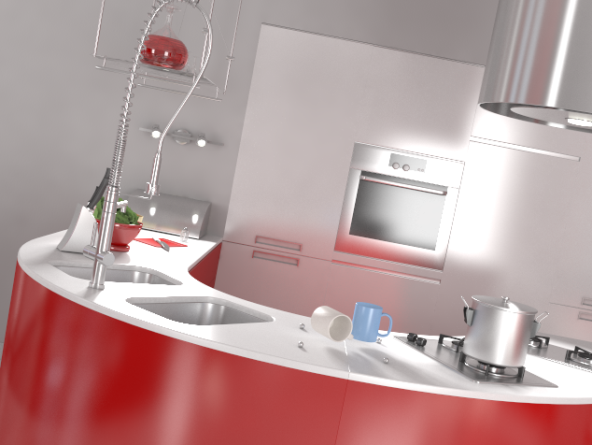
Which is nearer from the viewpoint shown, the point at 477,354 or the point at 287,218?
the point at 477,354

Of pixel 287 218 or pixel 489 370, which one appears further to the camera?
pixel 287 218

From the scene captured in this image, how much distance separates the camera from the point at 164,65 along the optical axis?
3.41 metres

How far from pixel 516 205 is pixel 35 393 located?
2.82 m

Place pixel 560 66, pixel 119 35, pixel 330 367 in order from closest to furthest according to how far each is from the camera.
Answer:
pixel 330 367
pixel 560 66
pixel 119 35

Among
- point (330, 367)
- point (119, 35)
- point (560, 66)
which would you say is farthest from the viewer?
point (119, 35)

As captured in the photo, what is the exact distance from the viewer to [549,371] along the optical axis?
253 cm

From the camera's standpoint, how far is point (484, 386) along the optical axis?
7.15 feet

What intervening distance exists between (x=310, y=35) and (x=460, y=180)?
1110mm

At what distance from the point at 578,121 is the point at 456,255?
6.48 feet

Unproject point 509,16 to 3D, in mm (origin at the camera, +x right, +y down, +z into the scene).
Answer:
(632, -610, 2452)

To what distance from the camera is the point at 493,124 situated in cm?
439

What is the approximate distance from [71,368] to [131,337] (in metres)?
0.26

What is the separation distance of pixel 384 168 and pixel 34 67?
1.93m

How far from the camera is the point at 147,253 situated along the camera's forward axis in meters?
3.39

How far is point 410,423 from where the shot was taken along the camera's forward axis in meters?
2.09

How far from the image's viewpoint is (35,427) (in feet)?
8.11

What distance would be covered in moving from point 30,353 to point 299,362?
36.9 inches

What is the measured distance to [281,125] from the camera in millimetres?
4419

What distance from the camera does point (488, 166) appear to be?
4.41 m

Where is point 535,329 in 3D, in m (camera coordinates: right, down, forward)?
(0.68, 0.30, 2.34)

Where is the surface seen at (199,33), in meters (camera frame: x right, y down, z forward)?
(-0.51, -1.00, 4.39)
